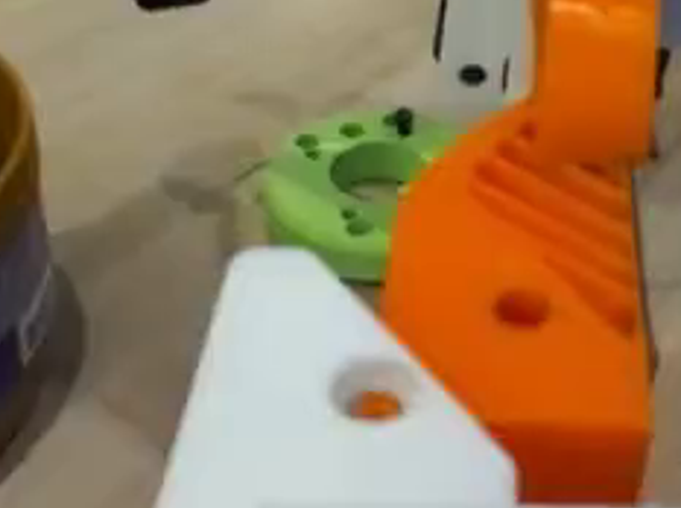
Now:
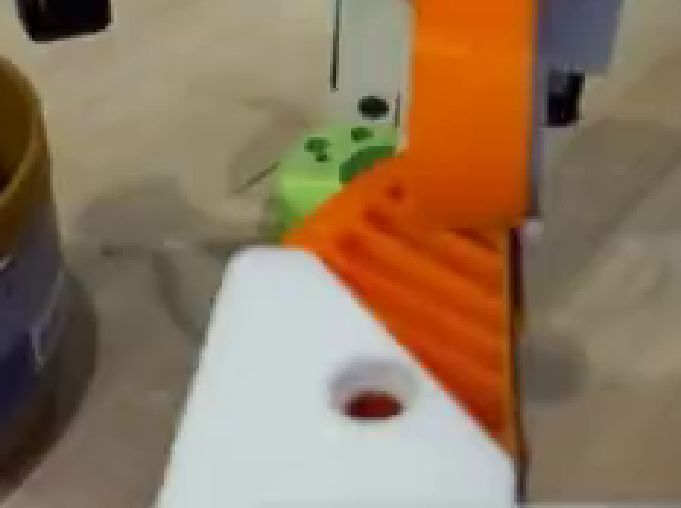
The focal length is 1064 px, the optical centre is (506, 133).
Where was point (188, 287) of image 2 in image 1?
[179, 283]
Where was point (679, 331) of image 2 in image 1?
[670, 331]
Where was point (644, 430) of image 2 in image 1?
hidden
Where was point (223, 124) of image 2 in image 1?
[213, 118]
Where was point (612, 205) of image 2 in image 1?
hidden
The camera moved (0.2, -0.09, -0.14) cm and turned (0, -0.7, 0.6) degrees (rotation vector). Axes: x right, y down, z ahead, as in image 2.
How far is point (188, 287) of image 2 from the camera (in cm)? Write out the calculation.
In image 1: (179, 283)
Lens distortion: small
Without the rotation = (179, 283) rotated by (0, 0.7, -0.6) degrees = (195, 286)
Disparity in x = 195 − 188 = 7 px, too small to triangulate
Depth ≈ 39.2 cm
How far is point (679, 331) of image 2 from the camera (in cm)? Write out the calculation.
In image 1: (670, 331)
Lens distortion: small
Without the rotation = (670, 331) rotated by (0, 0.7, -0.6) degrees = (685, 330)
Disparity in x = 685 − 679 = 6 px, too small to triangulate
Depth ≈ 38.9 cm
